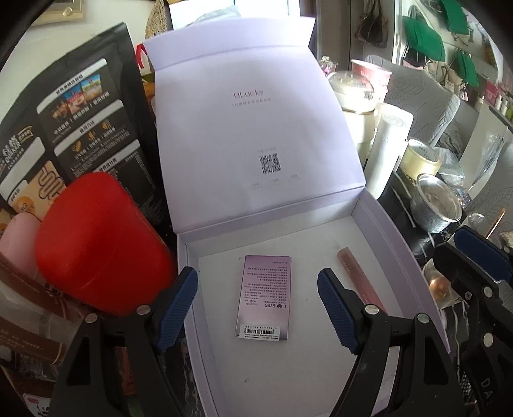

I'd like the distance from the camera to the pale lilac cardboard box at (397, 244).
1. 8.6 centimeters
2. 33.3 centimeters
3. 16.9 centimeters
3.
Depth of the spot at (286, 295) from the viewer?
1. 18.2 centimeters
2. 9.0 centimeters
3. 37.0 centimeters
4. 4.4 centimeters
1.
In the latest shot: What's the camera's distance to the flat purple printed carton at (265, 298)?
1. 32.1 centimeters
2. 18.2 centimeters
2.
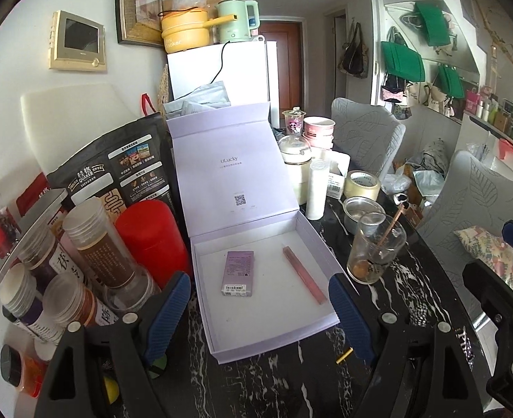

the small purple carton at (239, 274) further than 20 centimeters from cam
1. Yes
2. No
1.
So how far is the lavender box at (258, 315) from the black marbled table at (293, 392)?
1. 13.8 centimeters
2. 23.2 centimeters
1.
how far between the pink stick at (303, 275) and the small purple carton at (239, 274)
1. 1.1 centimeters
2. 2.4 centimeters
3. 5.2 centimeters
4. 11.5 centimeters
4.
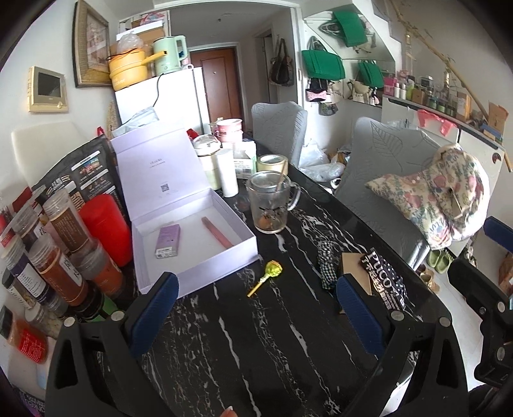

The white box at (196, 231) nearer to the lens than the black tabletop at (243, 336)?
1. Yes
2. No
2.
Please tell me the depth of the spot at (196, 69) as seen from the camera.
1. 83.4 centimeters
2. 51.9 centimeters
1.
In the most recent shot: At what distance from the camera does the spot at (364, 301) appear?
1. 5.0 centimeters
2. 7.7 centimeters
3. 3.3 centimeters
2.
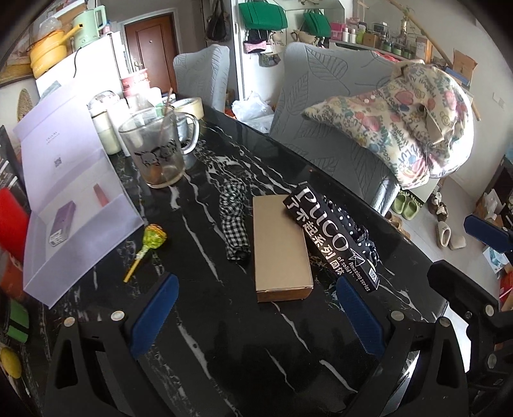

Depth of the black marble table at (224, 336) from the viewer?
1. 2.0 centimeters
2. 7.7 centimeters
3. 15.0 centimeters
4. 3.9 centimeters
3.
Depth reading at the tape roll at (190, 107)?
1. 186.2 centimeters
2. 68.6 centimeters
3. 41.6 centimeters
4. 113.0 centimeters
3.
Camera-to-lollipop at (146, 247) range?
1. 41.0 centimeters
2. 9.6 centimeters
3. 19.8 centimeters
3.
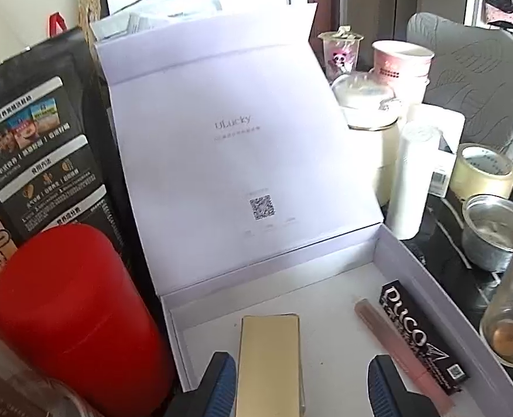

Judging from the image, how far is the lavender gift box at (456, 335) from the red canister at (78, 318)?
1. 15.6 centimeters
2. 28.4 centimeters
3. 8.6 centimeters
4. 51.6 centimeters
2.
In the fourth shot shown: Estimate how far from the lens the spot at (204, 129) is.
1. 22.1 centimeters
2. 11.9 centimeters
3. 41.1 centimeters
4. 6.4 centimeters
3.
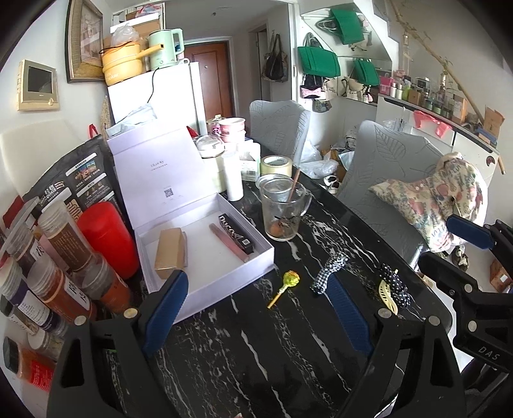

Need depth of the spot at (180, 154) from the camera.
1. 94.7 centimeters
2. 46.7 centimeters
2.
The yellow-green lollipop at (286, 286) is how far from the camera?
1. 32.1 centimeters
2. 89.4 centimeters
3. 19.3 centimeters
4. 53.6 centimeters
1.
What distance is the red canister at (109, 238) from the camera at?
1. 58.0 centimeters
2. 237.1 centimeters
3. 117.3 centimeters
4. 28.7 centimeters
4.
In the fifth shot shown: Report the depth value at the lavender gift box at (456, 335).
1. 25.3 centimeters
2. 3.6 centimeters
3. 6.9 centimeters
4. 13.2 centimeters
1.
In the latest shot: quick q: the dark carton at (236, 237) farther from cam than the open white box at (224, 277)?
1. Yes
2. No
1.
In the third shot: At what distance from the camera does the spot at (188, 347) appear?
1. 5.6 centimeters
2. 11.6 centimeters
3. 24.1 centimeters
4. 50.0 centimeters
3.
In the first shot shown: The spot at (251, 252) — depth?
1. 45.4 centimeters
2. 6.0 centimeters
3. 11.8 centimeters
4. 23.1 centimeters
4.
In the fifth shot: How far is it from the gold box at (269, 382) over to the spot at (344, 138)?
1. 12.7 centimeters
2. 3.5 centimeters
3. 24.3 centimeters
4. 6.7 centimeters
3.
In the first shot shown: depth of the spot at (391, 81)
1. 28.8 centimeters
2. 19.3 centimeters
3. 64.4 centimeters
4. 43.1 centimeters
4.
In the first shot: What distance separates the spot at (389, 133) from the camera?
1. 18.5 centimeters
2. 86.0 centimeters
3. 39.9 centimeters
1.
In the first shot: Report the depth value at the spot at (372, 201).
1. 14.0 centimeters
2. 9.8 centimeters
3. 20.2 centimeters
3.
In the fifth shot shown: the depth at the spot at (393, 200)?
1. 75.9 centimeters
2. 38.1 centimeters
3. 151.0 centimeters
2.
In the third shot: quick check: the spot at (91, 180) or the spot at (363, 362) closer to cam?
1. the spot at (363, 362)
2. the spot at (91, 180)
1.
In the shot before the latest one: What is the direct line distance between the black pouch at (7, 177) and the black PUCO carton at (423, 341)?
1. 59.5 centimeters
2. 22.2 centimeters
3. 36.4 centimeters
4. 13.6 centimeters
3.
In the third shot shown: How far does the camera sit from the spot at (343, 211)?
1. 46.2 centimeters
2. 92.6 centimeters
1.
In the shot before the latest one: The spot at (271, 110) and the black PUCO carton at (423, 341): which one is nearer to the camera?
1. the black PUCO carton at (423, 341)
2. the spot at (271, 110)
1.
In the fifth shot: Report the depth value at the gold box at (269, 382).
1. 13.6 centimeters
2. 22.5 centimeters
2.
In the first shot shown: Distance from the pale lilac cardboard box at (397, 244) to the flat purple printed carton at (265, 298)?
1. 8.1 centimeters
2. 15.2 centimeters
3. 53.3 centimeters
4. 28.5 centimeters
2.
